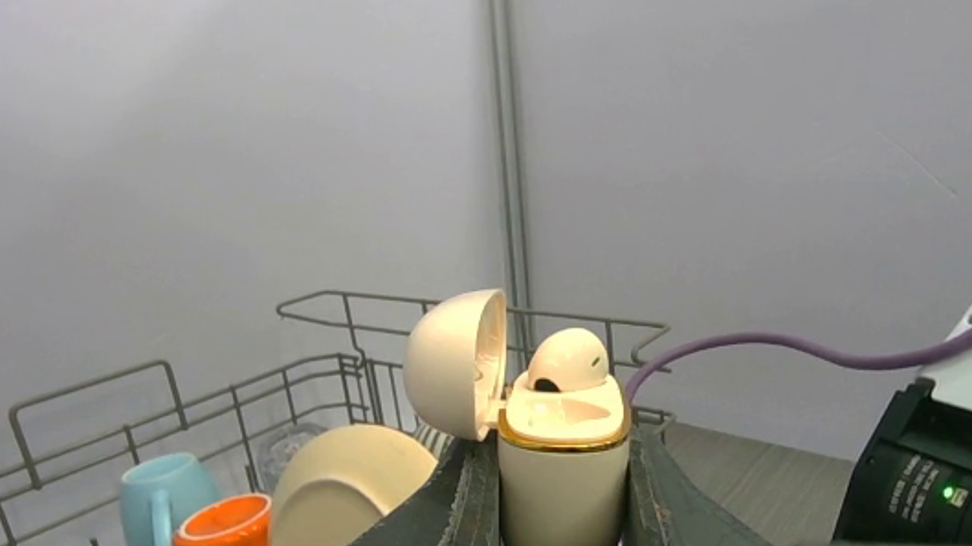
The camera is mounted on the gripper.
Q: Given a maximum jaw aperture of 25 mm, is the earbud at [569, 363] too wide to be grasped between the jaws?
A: nope
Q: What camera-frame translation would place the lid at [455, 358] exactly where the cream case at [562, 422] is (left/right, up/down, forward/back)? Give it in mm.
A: right by 18 mm, down by 11 mm, back by 4 mm
